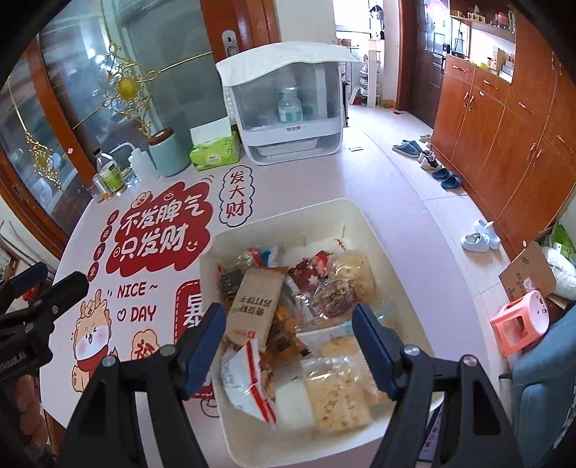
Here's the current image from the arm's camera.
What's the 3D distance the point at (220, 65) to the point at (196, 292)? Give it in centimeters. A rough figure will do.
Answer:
46
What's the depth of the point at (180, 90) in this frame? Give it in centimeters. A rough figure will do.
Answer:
48
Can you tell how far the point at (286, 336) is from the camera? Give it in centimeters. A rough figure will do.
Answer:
26
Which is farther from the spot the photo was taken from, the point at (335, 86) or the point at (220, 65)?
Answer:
point at (335, 86)
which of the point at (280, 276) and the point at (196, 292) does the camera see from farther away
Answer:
point at (196, 292)
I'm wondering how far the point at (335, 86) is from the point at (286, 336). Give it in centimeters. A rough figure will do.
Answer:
50
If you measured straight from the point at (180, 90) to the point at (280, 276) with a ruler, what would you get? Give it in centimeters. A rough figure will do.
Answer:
63
